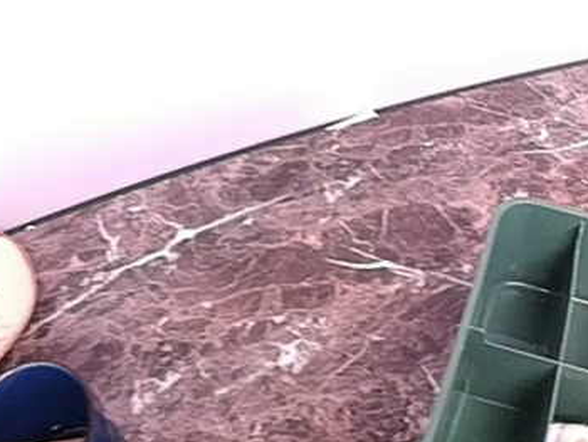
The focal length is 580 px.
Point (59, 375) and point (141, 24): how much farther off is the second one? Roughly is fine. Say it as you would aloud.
seven inches
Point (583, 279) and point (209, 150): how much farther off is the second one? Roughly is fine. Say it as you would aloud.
eight inches
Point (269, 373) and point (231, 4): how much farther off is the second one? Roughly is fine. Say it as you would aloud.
four inches
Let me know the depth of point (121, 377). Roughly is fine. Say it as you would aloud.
sixteen inches
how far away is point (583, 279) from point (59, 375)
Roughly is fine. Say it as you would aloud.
fifteen inches
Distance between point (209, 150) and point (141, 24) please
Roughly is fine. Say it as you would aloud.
six inches
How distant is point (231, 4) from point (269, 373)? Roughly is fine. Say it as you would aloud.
thirteen inches
